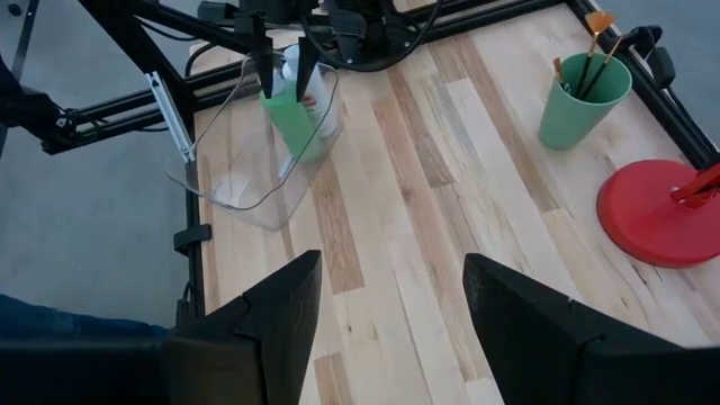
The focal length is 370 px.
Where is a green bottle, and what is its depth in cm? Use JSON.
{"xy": [286, 110], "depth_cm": 49.1}
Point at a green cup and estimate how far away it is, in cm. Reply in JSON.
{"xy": [574, 116], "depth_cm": 46.9}
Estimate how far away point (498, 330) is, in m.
0.08
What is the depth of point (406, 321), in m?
0.48
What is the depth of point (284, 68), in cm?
50.8
